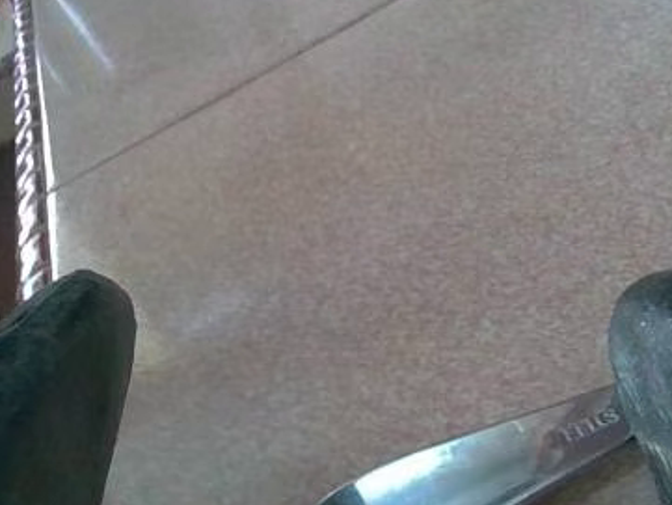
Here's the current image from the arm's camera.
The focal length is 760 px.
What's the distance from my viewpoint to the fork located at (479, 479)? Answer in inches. 4.1
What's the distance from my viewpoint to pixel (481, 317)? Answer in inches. 5.0
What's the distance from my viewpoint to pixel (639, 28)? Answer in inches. 6.6
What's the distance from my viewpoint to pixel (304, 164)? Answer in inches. 7.1
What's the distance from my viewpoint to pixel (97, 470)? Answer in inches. 3.2
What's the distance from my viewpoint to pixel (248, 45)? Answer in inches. 9.6
